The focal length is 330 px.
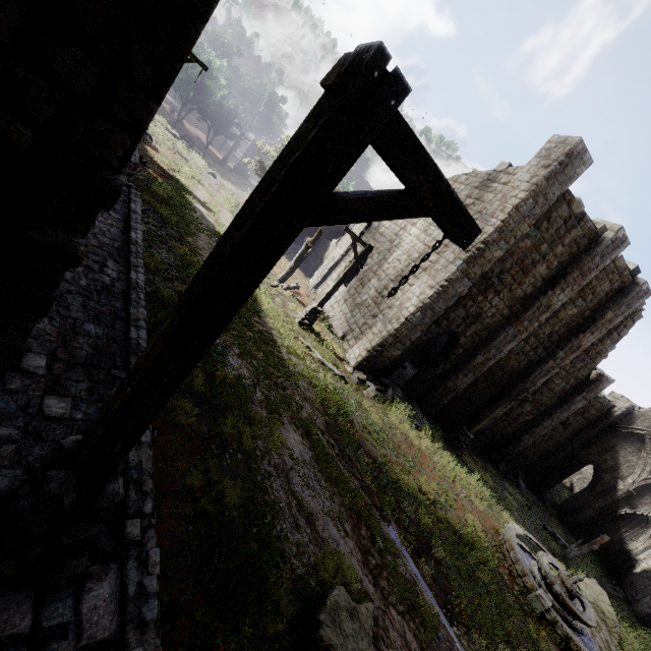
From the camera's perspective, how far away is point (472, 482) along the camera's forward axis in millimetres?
13891

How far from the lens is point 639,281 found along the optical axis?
53.5 ft

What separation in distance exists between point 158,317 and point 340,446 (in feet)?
19.2

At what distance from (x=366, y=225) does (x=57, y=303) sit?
1866cm

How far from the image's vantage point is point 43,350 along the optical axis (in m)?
4.61

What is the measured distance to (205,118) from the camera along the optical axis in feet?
131

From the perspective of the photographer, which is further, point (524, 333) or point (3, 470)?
point (524, 333)

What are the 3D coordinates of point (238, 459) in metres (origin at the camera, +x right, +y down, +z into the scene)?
(-1.74, 2.68, 6.52)

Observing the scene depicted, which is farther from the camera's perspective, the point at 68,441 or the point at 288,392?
the point at 288,392

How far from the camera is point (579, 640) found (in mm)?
9047

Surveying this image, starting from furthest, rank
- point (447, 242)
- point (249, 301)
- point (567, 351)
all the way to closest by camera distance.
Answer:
point (567, 351) → point (447, 242) → point (249, 301)

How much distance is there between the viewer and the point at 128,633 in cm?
300

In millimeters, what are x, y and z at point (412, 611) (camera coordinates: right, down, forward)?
(1711, 5632, 6402)

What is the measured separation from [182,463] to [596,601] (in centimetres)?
1653

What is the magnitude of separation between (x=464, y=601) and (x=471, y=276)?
35.9ft

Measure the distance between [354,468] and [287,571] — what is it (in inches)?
146

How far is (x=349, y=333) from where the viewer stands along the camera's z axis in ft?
57.3

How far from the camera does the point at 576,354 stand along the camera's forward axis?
18047 millimetres

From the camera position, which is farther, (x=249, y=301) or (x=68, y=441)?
(x=249, y=301)

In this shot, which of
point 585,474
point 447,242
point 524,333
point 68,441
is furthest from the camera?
point 585,474

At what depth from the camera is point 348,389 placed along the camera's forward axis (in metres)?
12.9

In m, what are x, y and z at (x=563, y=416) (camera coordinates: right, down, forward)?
(15.51, 5.94, 21.25)

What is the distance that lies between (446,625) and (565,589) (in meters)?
6.77
